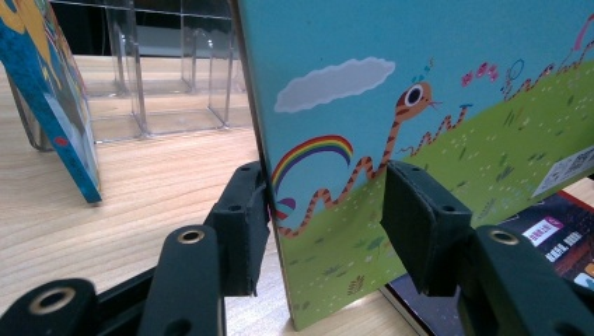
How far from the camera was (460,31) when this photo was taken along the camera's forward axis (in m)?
0.081

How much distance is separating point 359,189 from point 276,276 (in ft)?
0.363

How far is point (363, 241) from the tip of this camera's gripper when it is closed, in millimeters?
34

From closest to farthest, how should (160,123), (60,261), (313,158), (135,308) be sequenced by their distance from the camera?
1. (135,308)
2. (313,158)
3. (60,261)
4. (160,123)

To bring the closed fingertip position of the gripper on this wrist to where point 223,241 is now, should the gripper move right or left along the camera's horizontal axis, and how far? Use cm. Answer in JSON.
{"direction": "left", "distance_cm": 2.8}

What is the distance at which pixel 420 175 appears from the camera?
0.281ft

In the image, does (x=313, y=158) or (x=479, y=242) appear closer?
(x=479, y=242)

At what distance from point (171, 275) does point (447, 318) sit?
0.518ft

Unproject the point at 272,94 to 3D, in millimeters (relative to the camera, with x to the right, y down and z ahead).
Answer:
(-5, -16, 66)

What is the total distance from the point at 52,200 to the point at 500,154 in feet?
0.894

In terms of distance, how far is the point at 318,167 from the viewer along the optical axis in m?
0.085

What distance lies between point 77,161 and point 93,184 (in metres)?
0.020

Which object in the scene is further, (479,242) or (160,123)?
(160,123)

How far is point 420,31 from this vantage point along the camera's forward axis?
0.246 ft

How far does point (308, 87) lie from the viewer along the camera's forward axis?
6.9 centimetres

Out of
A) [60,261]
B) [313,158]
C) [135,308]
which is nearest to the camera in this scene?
[135,308]

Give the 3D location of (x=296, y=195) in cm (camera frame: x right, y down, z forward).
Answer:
(0.0, 0.8, 8.8)

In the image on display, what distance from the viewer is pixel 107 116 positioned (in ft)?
0.975

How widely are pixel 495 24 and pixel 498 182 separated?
11.9 centimetres

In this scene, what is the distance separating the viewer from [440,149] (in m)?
0.111

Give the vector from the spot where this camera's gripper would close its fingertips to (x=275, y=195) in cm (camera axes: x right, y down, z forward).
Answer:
(-1.7, 0.1, -2.7)

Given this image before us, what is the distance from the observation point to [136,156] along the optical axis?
10.20 inches

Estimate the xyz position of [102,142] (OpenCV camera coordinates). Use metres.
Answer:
(-0.170, -0.023, 0.265)

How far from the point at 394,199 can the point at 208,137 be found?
250 mm

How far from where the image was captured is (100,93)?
33.2cm

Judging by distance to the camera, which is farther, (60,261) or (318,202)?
(60,261)

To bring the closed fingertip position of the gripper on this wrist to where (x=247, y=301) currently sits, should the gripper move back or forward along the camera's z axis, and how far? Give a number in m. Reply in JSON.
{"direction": "forward", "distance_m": 0.057}
